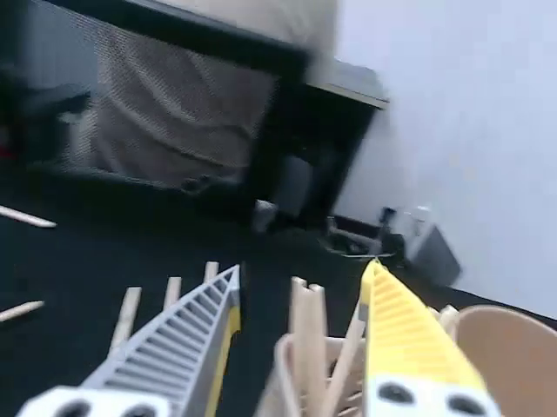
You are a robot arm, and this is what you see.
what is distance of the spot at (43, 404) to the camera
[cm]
6.9 centimeters.
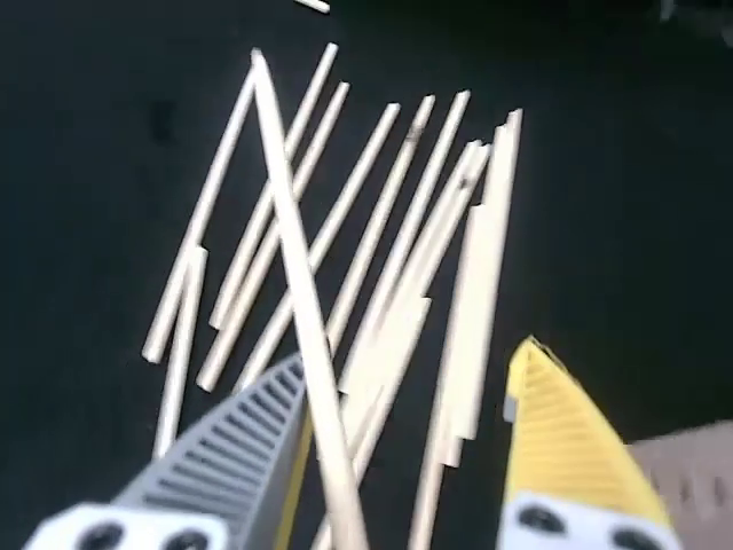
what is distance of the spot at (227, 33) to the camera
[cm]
33.9 centimeters.
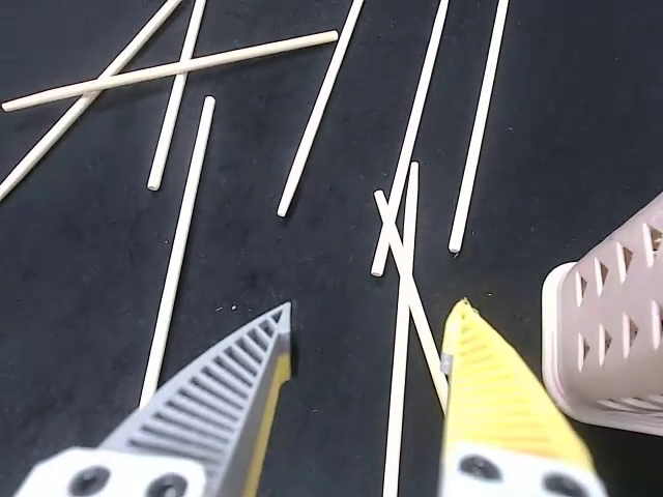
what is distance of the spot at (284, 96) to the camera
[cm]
27.4 centimeters.
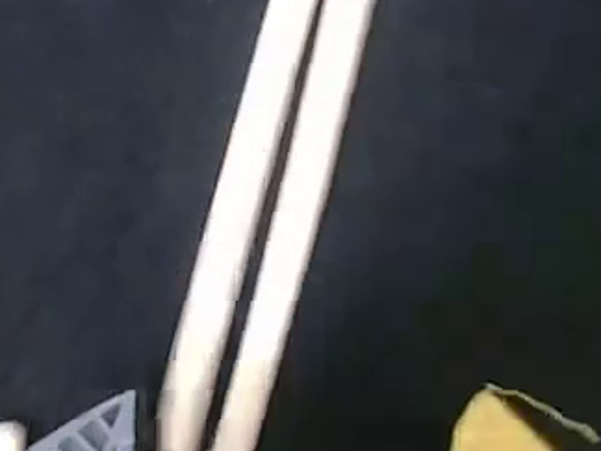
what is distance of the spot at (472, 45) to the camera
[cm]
12.3 centimeters.
